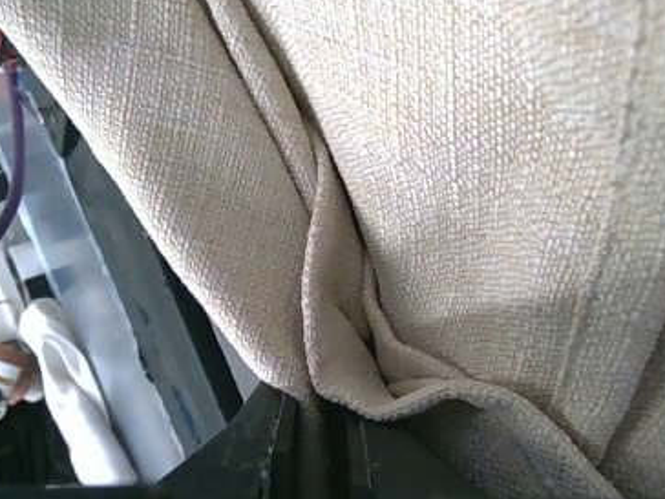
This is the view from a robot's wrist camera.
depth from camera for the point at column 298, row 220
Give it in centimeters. About 12.9 cm.
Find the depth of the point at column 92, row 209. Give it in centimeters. About 37.0 cm.
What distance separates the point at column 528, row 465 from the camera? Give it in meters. About 0.099 m.
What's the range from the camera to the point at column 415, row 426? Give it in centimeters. About 11.5 cm.
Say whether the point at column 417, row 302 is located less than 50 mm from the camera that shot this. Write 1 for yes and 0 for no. 0
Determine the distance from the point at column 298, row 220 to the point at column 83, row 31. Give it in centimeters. About 4.9 cm.
